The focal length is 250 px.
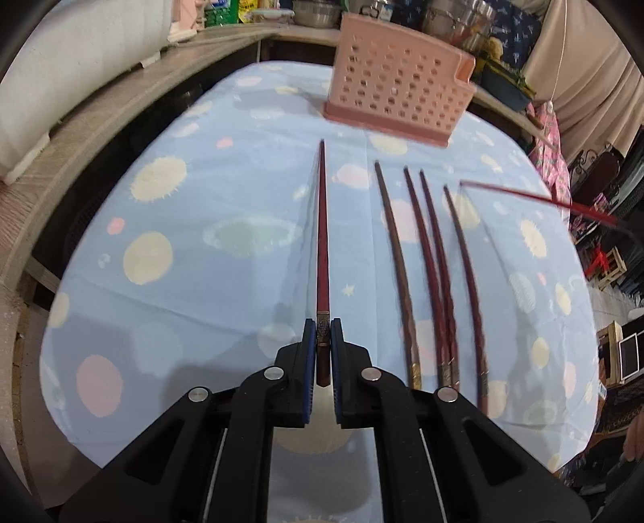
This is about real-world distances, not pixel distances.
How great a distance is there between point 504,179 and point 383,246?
28.3 centimetres

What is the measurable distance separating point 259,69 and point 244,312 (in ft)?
1.504

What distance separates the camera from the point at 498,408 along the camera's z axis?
136mm

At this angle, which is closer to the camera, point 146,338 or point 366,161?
point 146,338

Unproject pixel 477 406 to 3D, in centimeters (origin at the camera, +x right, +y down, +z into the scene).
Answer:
(11.8, 11.1, 13.7)

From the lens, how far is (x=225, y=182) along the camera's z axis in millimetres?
201

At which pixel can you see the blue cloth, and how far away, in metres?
[181, 201], 0.184 metres

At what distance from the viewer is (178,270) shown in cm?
15.6

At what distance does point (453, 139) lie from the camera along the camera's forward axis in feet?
1.055

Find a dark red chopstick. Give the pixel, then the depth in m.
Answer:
(321, 241), 0.165 m

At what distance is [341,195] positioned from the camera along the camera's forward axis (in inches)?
8.36

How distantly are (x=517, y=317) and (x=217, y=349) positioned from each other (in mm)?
258

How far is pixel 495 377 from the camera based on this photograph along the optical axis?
0.491 ft

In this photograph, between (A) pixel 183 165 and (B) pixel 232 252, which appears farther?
(A) pixel 183 165

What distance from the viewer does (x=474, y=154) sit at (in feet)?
1.023

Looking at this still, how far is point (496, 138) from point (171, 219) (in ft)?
1.947

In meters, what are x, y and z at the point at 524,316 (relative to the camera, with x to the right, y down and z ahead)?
(0.201, 0.056, 0.182)

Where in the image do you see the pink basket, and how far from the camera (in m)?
(402, 93), 0.234 m

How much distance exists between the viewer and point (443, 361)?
150 mm

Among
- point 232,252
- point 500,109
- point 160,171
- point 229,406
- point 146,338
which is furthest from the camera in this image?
point 500,109
